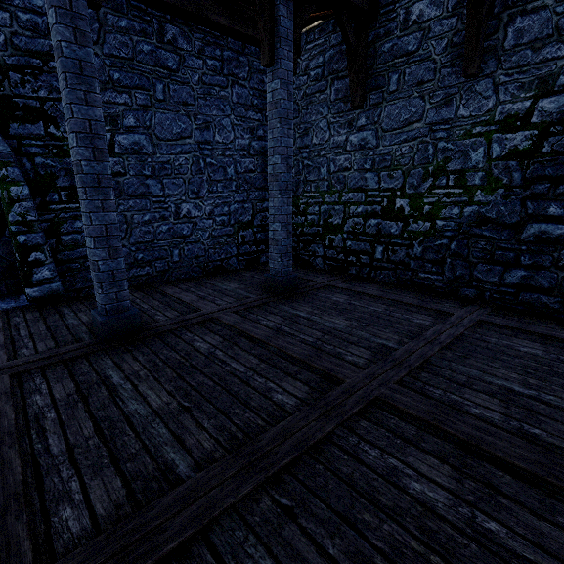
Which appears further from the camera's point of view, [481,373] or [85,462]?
[481,373]

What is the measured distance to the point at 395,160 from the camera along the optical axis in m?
6.91

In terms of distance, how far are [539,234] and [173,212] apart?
23.4 ft

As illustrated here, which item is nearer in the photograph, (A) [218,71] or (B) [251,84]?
(A) [218,71]

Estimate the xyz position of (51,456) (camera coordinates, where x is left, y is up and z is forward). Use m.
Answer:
(1.78, -1.35, 2.31)

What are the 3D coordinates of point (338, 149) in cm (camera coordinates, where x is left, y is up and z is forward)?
(-138, 327, 788)

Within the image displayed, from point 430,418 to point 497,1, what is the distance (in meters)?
6.61

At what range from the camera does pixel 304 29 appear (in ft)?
26.3

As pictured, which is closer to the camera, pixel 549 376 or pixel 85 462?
pixel 85 462

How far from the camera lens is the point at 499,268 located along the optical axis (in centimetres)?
569

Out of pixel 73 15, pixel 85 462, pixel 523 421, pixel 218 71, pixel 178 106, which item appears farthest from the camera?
pixel 218 71

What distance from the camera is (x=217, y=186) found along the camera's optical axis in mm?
8122

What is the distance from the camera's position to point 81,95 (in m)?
3.62

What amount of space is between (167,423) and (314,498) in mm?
1406

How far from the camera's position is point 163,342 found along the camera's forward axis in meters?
4.29

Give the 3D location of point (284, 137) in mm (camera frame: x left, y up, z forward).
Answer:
(-39, 2641, 5812)

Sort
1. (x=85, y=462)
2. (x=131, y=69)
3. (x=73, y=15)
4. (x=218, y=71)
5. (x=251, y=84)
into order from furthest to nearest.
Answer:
(x=251, y=84)
(x=218, y=71)
(x=131, y=69)
(x=73, y=15)
(x=85, y=462)

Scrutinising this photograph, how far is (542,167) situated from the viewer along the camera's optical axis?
17.1 ft

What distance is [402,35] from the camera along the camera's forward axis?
6405mm

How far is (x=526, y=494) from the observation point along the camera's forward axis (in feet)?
6.80

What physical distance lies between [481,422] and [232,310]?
12.7 feet

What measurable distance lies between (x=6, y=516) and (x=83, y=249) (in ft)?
17.9

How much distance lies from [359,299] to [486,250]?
8.00 feet
